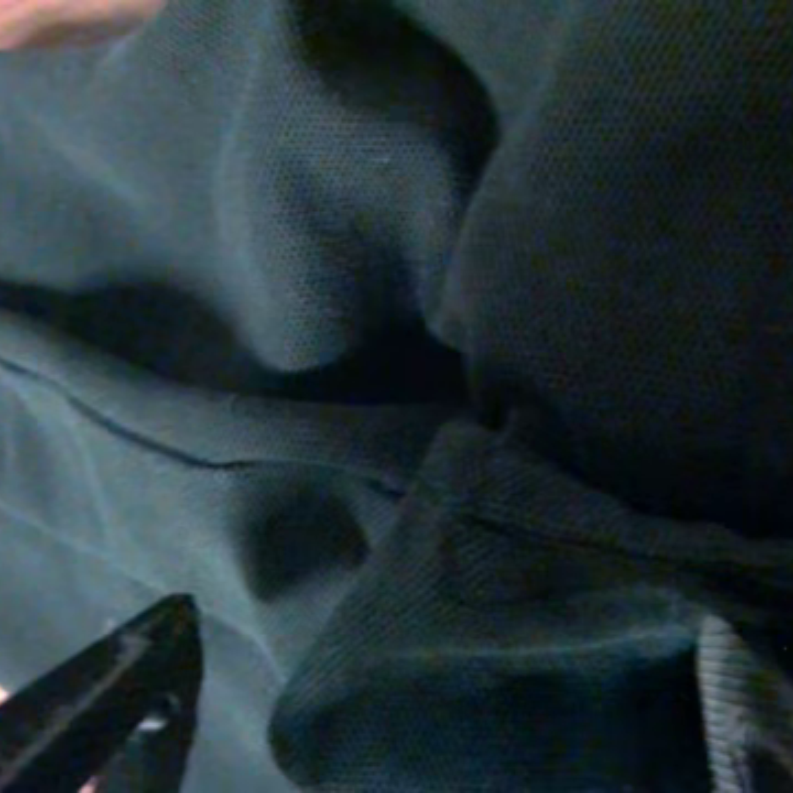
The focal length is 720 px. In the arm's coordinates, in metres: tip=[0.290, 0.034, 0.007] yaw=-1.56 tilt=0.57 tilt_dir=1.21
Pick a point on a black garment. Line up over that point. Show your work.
Black garment: at (419, 322)
Where the gripper would land: (452, 655)
Gap right in the picture ≈ -0.018 m
Gap up in the picture ≈ 0.041 m
Picture right, in the arm's axes = (cos(yaw), sin(yaw)) = (cos(-1.56), sin(-1.56)) = (0.011, -1.000)
Picture up, in the arm's axes = (-sin(yaw), cos(yaw)) = (1.000, 0.011)
Move = gap right × picture right + gap up × picture up = -0.018 × (0.011, -1.000) + 0.041 × (1.000, 0.011) = (0.041, 0.018) m
Target = tip + move = (0.290, 0.034) + (0.041, 0.018) = (0.331, 0.052) m
Distance to move = √(0.041² + 0.018²) = 0.045 m
Lined up before moving (within 0.02 m)? 0.045 ≥ 0.02, so no
